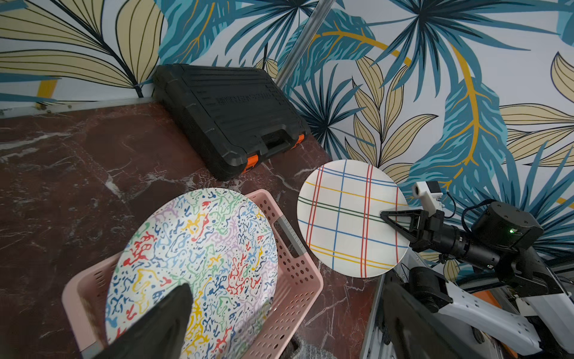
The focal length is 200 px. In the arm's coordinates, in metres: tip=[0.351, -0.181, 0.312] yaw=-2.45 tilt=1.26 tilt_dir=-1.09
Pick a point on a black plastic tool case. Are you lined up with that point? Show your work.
Black plastic tool case: pixel (238, 118)
Going straight down, the gripper lands at: (170, 343)
Gap right in the image ≈ -0.005 m, after correcting for the viewing angle (in raw pixels, the point is right of the landing spot)
Gap up in the image ≈ 0.398 m
Image right, in the arm's axes = (cos(yaw), sin(yaw)) = (cos(-2.45), sin(-2.45)) = (-0.770, -0.638)
Image up, in the arm's axes = (-sin(yaw), cos(yaw)) = (0.638, -0.770)
Move = gap right × image right + gap up × image up = -0.005 × (-0.770, -0.638) + 0.398 × (0.638, -0.770) = (0.258, -0.303) m
New position = tip + move = (0.351, -0.181) + (0.258, -0.303) = (0.609, -0.484) m
Length of the move = √(0.258² + (-0.303)²) = 0.398 m
Lined up (within 0.02 m)? 0.398 ≥ 0.02, so no
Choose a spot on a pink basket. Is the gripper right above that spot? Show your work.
Pink basket: pixel (300, 279)
Going straight down, the gripper lands at: (170, 343)
Gap right in the image ≈ 0.199 m
Gap up in the image ≈ 0.100 m
Image right, in the arm's axes = (cos(yaw), sin(yaw)) = (cos(-2.45), sin(-2.45)) = (-0.770, -0.638)
Image up, in the arm's axes = (-sin(yaw), cos(yaw)) = (0.638, -0.770)
Move = gap right × image right + gap up × image up = 0.199 × (-0.770, -0.638) + 0.100 × (0.638, -0.770) = (-0.089, -0.204) m
New position = tip + move = (0.351, -0.181) + (-0.089, -0.204) = (0.262, -0.385) m
Length of the move = √((-0.089)² + (-0.204)²) = 0.223 m
Lined up (within 0.02 m)? 0.223 ≥ 0.02, so no
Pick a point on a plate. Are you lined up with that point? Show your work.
Plate: pixel (204, 243)
Going straight down, the gripper lands at: (170, 343)
Gap right in the image ≈ -0.003 m
Gap up in the image ≈ 0.109 m
Image right, in the arm's axes = (cos(yaw), sin(yaw)) = (cos(-2.45), sin(-2.45)) = (-0.770, -0.638)
Image up, in the arm's axes = (-sin(yaw), cos(yaw)) = (0.638, -0.770)
Move = gap right × image right + gap up × image up = -0.003 × (-0.770, -0.638) + 0.109 × (0.638, -0.770) = (0.072, -0.082) m
New position = tip + move = (0.351, -0.181) + (0.072, -0.082) = (0.423, -0.263) m
Length of the move = √(0.072² + (-0.082)²) = 0.109 m
Lined up (within 0.02 m)? 0.109 ≥ 0.02, so no
